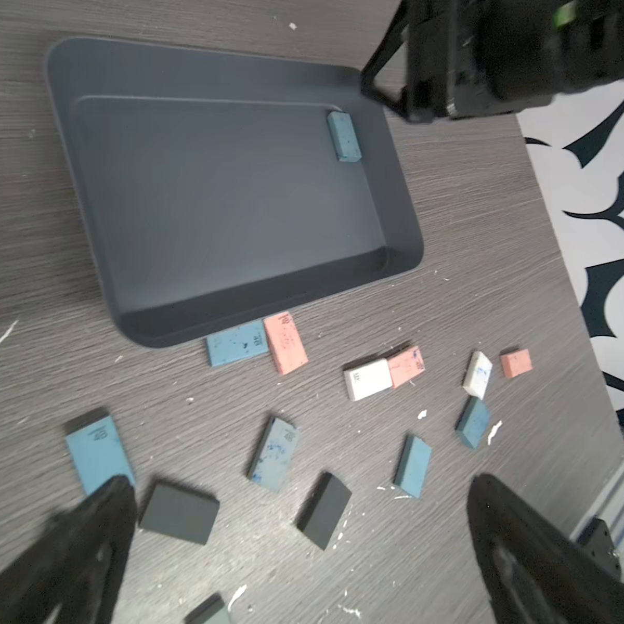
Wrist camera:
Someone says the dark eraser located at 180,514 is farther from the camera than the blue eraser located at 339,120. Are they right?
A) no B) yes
A
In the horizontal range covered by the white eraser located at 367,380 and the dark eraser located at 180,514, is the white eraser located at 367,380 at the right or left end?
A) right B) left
A
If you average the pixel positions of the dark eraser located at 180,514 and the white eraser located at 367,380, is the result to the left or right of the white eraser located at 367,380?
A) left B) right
A
